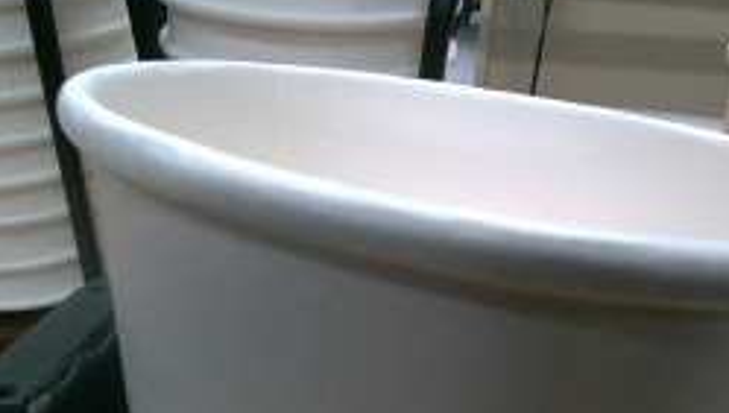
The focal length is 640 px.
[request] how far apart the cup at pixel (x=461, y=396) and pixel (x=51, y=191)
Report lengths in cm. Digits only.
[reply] 19.1
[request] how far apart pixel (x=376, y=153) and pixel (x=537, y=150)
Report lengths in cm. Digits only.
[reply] 2.4
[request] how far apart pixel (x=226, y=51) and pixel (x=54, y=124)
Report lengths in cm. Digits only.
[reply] 6.3
